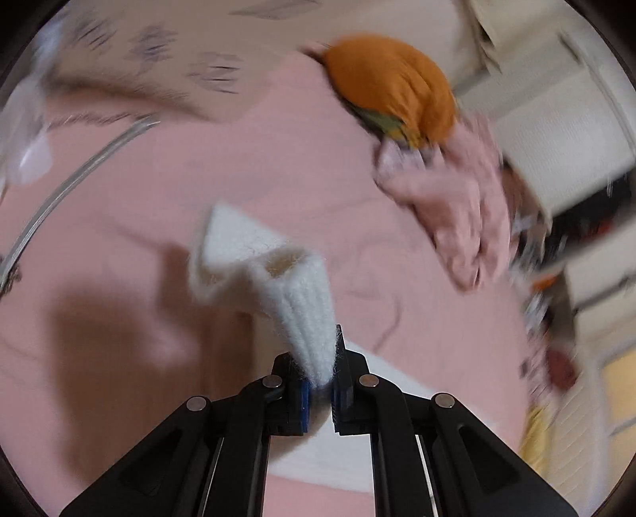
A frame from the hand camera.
The estimated depth of point (338, 420) from the camera is 6.3 cm.
The range from the camera to point (351, 109) is 43.0 cm.
The camera is separated from point (339, 98) by 41.8 cm.
Point (382, 241) is at a depth of 30.7 cm.
Seen from the camera, point (186, 376) lies at a depth of 12.4 cm.
